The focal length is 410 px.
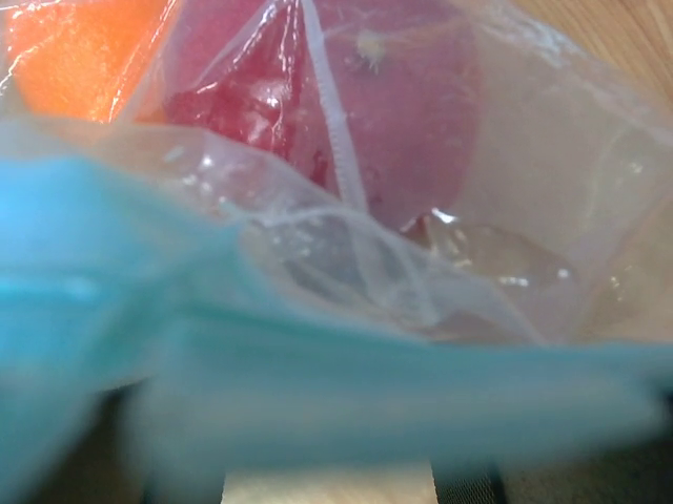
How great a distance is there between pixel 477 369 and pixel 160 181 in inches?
5.82

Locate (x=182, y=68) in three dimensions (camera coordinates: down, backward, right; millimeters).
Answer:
(-74, -164, -61)

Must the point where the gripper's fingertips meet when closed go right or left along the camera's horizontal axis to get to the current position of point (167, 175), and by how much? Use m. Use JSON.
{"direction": "left", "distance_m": 0.069}

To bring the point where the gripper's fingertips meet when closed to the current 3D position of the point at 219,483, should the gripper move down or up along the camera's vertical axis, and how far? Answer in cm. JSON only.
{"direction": "down", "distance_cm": 3.1}

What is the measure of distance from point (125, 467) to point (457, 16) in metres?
0.16

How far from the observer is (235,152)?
0.531 feet

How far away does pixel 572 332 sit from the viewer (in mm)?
142

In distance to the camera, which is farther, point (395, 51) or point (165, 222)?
point (165, 222)

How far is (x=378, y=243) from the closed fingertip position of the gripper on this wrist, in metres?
0.03

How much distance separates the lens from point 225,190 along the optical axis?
16.4 centimetres

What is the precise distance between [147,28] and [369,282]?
0.14m

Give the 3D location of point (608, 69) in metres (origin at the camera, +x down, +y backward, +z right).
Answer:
(-0.059, -0.131, 0.090)

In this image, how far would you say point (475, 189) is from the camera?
145 mm

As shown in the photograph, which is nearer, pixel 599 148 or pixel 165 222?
pixel 599 148

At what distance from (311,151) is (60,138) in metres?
0.13

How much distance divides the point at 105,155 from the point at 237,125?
6.7cm

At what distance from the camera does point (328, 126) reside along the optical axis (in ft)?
0.49

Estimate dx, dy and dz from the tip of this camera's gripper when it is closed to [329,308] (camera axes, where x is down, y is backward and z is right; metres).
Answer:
(0.001, -0.002, 0.000)

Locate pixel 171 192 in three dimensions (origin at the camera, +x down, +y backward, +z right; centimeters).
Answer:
(-2.5, -17.3, -6.8)

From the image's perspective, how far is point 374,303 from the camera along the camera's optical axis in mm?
153

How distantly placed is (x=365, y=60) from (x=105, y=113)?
0.391 feet

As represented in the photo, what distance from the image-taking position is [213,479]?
8.5cm

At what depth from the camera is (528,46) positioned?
0.14 metres

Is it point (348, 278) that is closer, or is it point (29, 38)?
point (348, 278)

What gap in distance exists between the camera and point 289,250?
159mm
